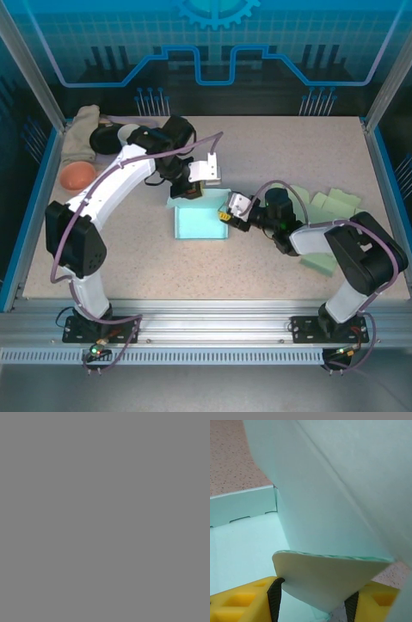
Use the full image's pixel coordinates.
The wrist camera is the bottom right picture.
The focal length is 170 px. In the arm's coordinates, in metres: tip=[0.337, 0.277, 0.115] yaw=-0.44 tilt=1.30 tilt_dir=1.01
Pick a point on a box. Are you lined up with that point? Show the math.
Box: pixel (233, 546)
Spot straight below the gripper: (310, 585)
Error right in the image ≈ -0.061 m
Error up in the image ≈ 0.083 m
Image right, in the arm's axes = (cos(yaw), sin(yaw)) = (cos(-0.44), sin(-0.44)) = (0.905, -0.426)
Image up, in the arm's axes = (-sin(yaw), cos(yaw)) = (0.426, 0.905)
Move = error right × image right + error up × image up = -0.061 × (0.905, -0.426) + 0.083 × (0.426, 0.905) = (-0.020, 0.101) m
Goal = tip + move = (0.337, 0.277) + (-0.020, 0.101) = (0.317, 0.378) m
Length of the move = √((-0.020)² + 0.101²) = 0.103 m
Lined up (within 0.02 m)? 0.103 ≥ 0.02, so no
